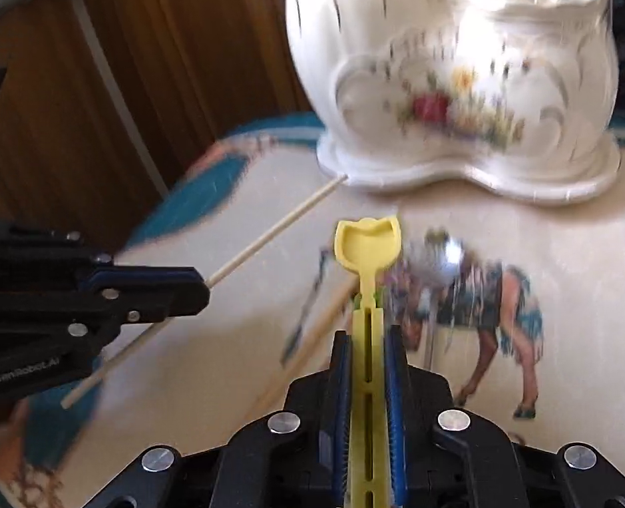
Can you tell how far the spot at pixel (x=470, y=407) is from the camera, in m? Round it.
~0.14 meters
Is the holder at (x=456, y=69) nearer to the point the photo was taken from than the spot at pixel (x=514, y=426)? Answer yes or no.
No
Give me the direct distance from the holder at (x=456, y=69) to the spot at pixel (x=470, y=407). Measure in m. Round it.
~0.14 meters
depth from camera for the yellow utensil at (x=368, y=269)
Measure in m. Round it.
~0.14 meters
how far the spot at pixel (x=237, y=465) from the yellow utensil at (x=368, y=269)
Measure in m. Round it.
~0.09 meters
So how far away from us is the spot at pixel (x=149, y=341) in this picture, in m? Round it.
~0.21 meters
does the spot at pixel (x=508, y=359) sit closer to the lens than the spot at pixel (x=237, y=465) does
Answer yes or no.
No
